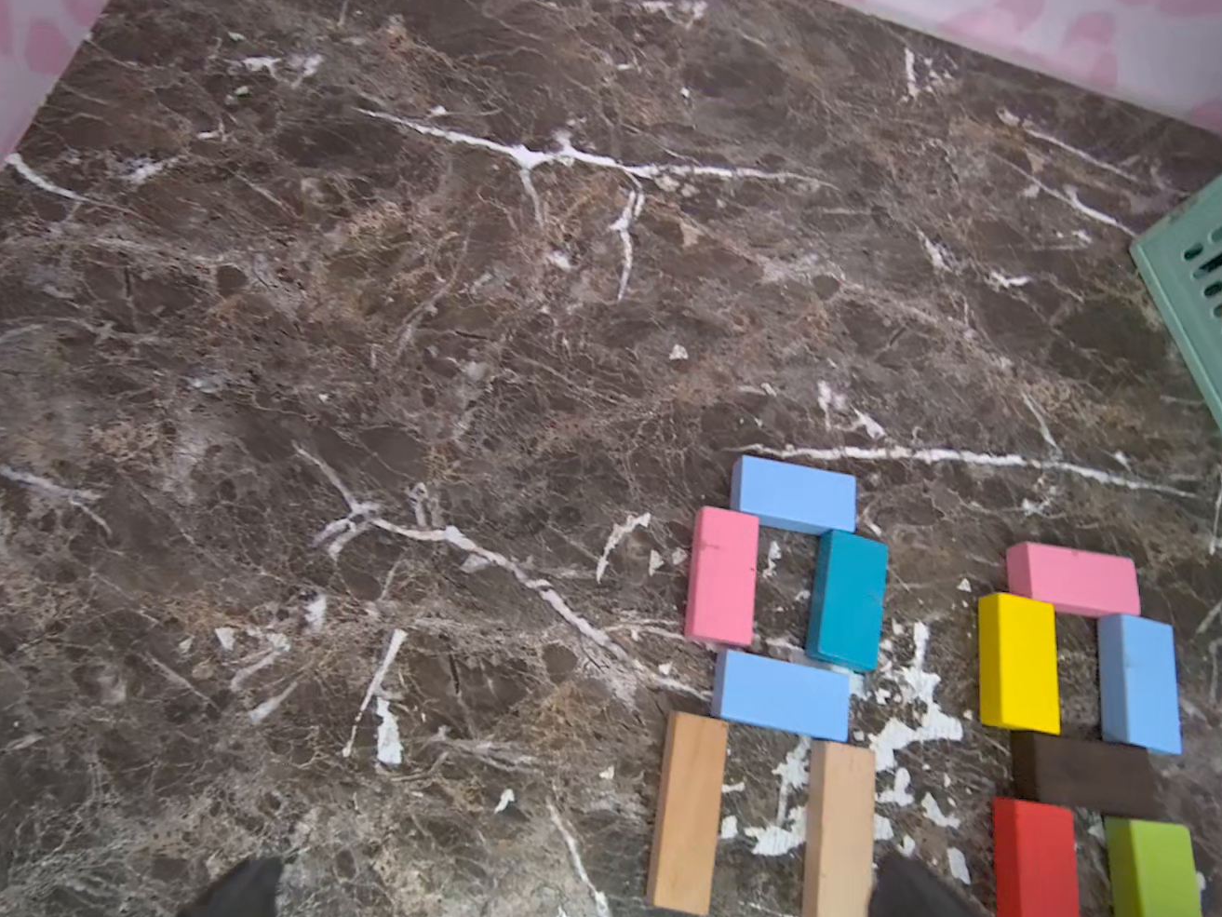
Operator: Any idea how wide the teal block at 852,560 is in millimeters?
Robot: 35 mm
Operator: What's the grasp width for the yellow brick at 1019,658 in millimeters?
Robot: 36 mm
Operator: wondering how long the blue bar at 765,693 is
[millimeters]
Robot: 64 mm
